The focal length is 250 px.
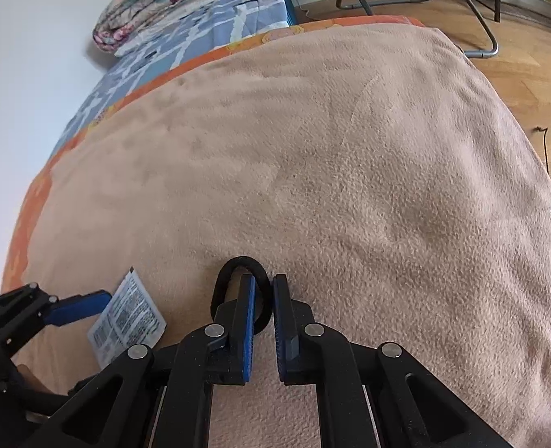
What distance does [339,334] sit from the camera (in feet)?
0.248

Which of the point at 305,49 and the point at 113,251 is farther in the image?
the point at 305,49

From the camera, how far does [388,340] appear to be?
97mm

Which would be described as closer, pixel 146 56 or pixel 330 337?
pixel 330 337

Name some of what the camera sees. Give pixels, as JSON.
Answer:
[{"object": "hair tie", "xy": [244, 262]}]

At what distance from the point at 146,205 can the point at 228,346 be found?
0.497ft

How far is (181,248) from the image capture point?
153 millimetres

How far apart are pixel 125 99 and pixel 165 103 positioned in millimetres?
220

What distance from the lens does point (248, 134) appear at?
0.574 feet

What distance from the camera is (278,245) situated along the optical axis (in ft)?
0.436

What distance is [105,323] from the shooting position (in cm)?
14.9

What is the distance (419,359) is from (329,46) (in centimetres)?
25.9

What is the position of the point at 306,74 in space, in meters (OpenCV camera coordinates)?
(0.028, -0.127, 0.185)

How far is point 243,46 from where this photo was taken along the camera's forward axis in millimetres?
293

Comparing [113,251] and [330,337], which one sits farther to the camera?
[113,251]

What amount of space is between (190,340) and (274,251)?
7.1cm

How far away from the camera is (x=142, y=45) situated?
0.753 metres

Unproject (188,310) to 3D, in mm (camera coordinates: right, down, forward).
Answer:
(-51, 51, 134)
